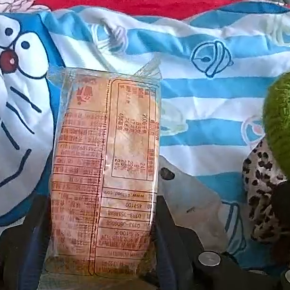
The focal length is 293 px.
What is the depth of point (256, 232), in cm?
13.8
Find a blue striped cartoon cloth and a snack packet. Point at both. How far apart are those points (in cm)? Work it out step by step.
Blue striped cartoon cloth: at (201, 97), depth ≈ 21.9 cm
Snack packet: at (106, 162), depth ≈ 10.2 cm
Offset across the image ≈ 8.3 cm
Depth offset = 21.9 - 10.2 = 11.7 cm
Straight-line distance = sqrt(offset across the image^2 + depth offset^2) = sqrt(8.3^2 + 11.7^2) = 14.3 cm
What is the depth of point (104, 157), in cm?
10.3
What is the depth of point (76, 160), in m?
0.101
